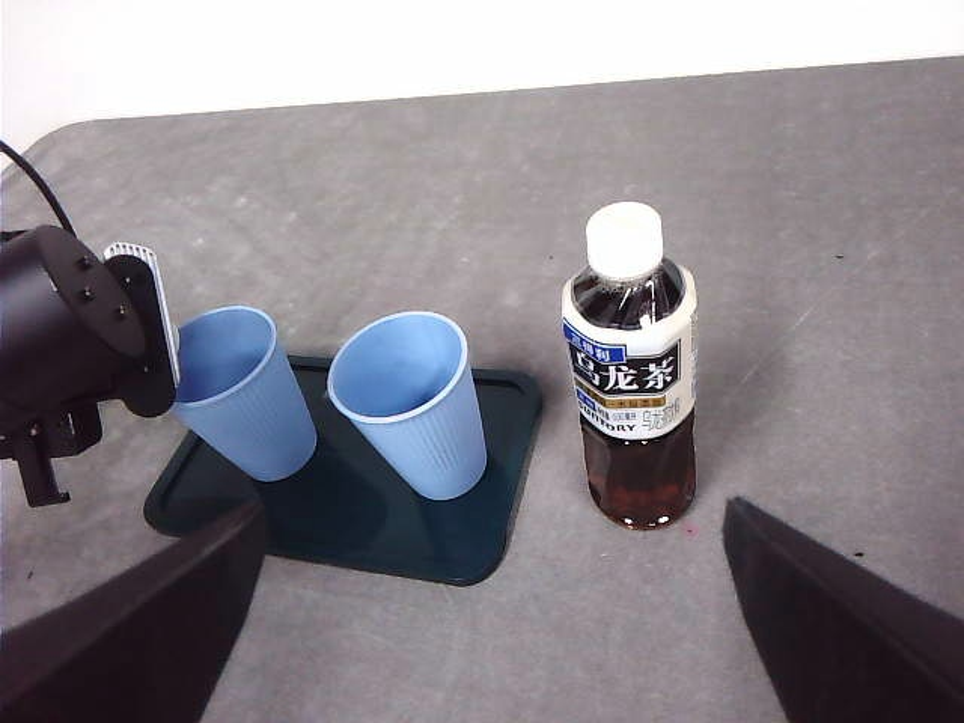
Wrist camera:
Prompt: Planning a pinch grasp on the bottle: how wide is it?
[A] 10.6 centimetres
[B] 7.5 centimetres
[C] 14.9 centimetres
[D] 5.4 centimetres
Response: [D] 5.4 centimetres

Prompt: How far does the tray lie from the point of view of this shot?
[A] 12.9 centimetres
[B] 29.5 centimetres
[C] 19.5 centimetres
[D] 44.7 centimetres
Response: [D] 44.7 centimetres

